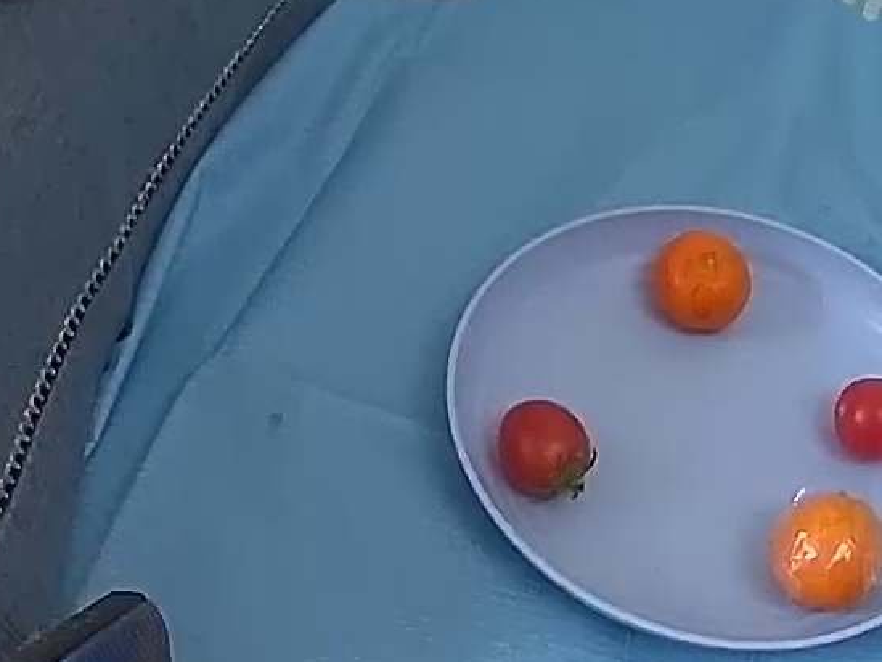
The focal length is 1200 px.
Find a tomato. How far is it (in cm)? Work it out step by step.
Pixel: (540, 450)
Edges: (546, 400), (546, 498)
Apparent size = 498 - 400 = 98 px
Real size ≈ 3.2 cm
Depth = focal length × real size / apparent size = 1200 × 3.2 / 98 = 39.2 cm
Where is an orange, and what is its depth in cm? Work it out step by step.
Pixel: (701, 277)
Edges: (701, 230), (701, 331)
Apparent size = 331 - 230 = 101 px
Real size ≈ 3.9 cm
Depth = focal length × real size / apparent size = 1200 × 3.9 / 101 = 46.3 cm
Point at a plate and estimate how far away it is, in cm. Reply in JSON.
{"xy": [710, 436], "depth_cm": 42.9}
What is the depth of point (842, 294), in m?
0.471
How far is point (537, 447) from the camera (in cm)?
39.0
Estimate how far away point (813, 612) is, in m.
0.376
